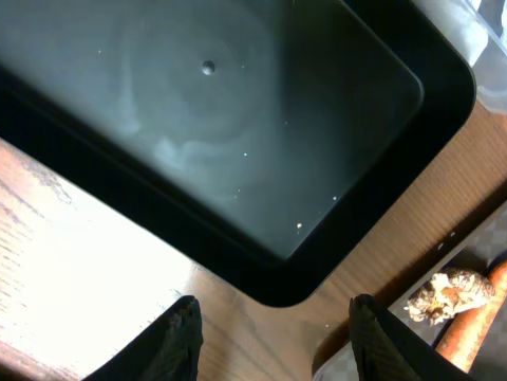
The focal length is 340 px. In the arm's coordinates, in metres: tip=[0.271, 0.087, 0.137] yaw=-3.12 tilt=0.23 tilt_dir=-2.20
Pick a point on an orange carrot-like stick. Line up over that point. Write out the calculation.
Orange carrot-like stick: pixel (459, 344)
Where the gripper would land: (244, 183)
Error right in the image: about 0.168 m
Error up in the image: about -0.132 m
Image right, in the arm's axes = (cos(yaw), sin(yaw)) = (cos(-3.12), sin(-3.12)) = (-1.000, -0.022)
Image up, in the arm's axes = (-sin(yaw), cos(yaw)) = (0.022, -1.000)
Move = error right * image right + error up * image up = 0.168 * (-1.000, -0.022) + (-0.132) * (0.022, -1.000) = (-0.171, 0.128) m
Goal = tip + move = (0.271, 0.087) + (-0.171, 0.128) = (0.100, 0.215) m
Length of the move = sqrt((-0.171)^2 + 0.128^2) = 0.214 m
Already lined up (within 0.02 m)? 0.214 >= 0.02, so no
